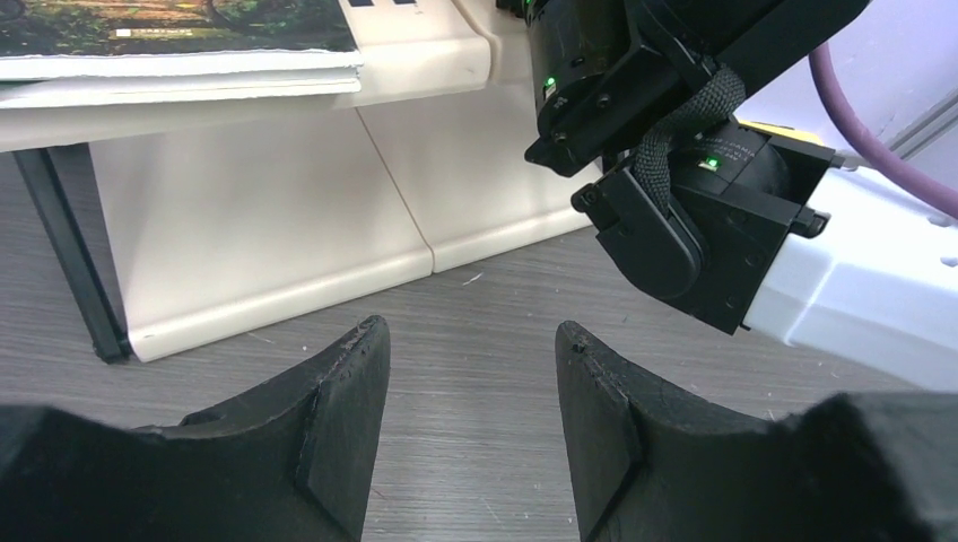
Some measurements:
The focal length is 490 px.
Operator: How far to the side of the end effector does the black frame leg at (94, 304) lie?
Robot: 0.260 meters left, more or less.
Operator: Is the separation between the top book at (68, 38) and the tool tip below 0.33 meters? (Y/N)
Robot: Y
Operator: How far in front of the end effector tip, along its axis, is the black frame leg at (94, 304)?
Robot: Roughly 0.113 meters ahead of the tips.
